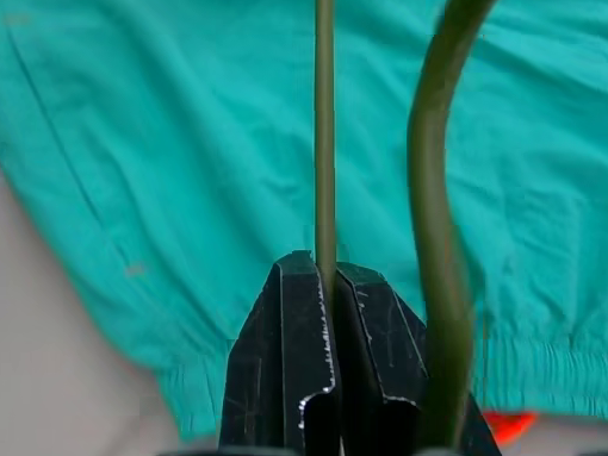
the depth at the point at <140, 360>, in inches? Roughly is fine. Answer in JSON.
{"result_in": 6}
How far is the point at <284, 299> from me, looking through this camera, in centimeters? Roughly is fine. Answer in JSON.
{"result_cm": 7}
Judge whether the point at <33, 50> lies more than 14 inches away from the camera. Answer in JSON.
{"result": false}
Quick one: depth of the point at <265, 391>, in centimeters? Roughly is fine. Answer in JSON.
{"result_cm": 6}
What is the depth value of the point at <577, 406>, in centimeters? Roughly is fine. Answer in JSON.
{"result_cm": 17}
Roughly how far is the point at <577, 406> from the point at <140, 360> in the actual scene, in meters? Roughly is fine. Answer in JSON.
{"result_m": 0.16}
